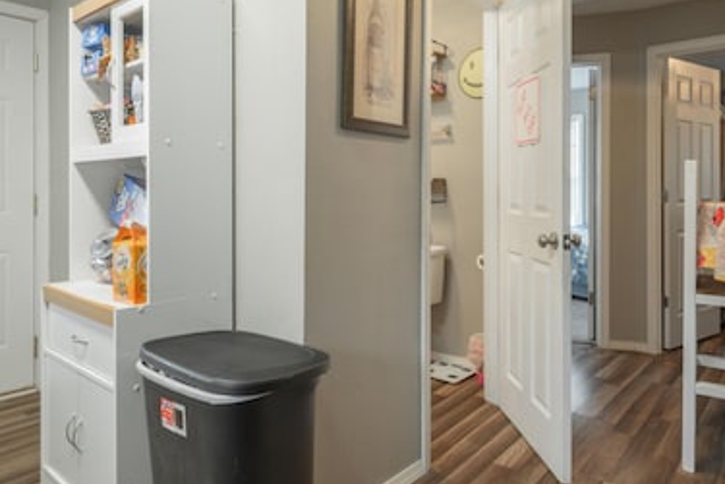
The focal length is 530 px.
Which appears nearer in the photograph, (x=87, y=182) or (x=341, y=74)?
(x=341, y=74)

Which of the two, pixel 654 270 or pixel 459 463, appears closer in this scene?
pixel 459 463

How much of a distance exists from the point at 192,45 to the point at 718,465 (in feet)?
8.58

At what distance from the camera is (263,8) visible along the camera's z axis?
1.71 metres

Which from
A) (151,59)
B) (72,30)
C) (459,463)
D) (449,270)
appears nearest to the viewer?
(151,59)

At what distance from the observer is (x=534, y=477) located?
220cm

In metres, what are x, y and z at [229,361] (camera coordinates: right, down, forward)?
(-0.35, 0.31, 1.43)

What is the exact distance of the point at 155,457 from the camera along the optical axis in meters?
1.52

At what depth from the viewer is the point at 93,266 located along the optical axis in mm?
2032

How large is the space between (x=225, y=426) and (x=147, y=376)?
32 cm

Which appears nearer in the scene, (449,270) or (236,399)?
(236,399)

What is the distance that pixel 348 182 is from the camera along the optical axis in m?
1.80

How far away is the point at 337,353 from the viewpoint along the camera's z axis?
5.94ft

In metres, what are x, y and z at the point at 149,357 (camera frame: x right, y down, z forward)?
(-0.59, 0.31, 1.49)

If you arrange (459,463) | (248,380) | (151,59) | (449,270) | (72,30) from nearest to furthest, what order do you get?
(248,380) → (151,59) → (72,30) → (459,463) → (449,270)

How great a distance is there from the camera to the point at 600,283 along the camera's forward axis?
3856 mm

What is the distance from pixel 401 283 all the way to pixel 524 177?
2.65ft

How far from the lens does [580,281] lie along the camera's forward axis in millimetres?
5665

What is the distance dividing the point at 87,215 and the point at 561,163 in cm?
182

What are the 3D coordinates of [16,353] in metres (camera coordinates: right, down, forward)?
(-1.93, 0.60, 3.00)

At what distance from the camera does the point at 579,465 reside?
2.30 m

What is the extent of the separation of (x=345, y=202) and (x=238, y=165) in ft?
1.30

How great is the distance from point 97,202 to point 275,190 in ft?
2.71
